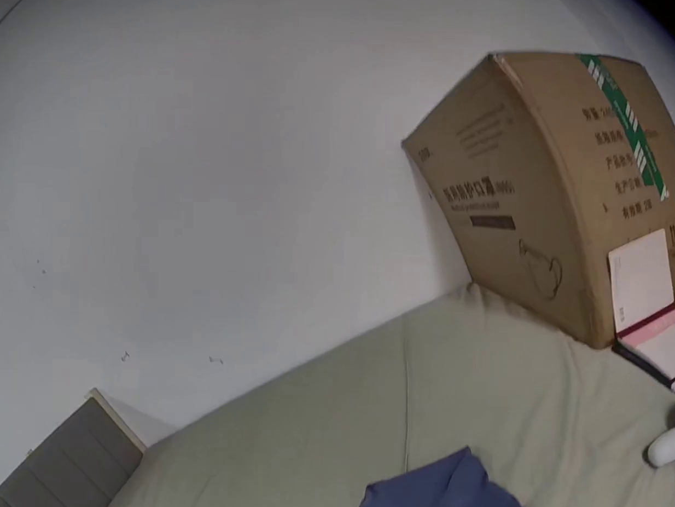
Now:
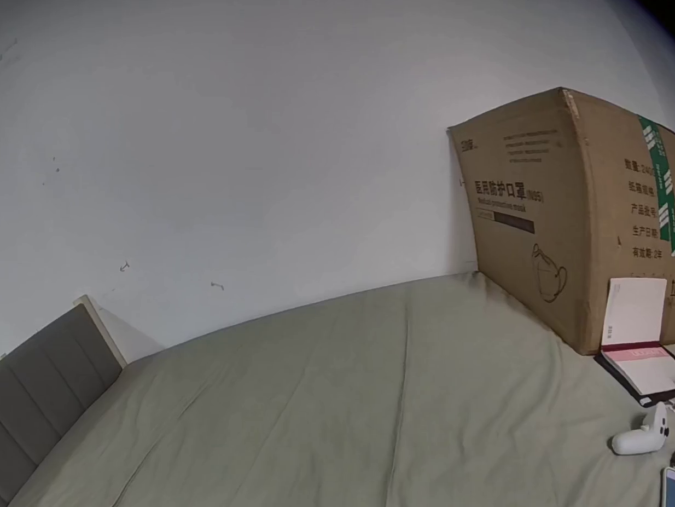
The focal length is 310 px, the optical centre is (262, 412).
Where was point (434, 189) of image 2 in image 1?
[405, 209]
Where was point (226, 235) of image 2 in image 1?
[213, 309]
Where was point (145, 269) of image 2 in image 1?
[145, 355]
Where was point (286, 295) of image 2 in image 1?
[285, 356]
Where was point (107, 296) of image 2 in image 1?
[115, 386]
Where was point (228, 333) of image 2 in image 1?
[236, 405]
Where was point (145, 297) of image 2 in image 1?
[151, 382]
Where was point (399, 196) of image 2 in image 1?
[372, 226]
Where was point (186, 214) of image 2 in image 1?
[171, 295]
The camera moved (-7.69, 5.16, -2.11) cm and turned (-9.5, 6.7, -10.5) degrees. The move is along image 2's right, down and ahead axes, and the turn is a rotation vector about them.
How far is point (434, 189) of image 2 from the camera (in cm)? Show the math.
Match in image 1: (405, 209)
Lens distortion: too large to triangulate
Depth by eye ≈ 71.6 cm
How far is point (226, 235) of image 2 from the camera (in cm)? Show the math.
Match in image 1: (213, 309)
Lens distortion: too large to triangulate
Depth by eye ≈ 95.3 cm
